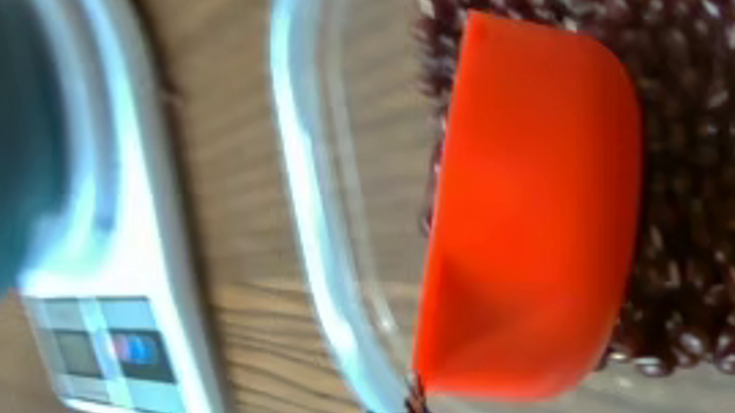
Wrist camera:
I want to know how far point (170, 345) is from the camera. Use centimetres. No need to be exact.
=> about 37 centimetres
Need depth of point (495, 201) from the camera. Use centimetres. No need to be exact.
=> about 12 centimetres
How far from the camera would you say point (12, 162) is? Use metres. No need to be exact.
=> about 0.34 metres
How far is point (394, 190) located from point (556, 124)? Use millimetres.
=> about 67 millimetres
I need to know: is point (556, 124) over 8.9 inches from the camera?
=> nope
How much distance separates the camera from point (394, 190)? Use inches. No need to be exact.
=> about 7 inches
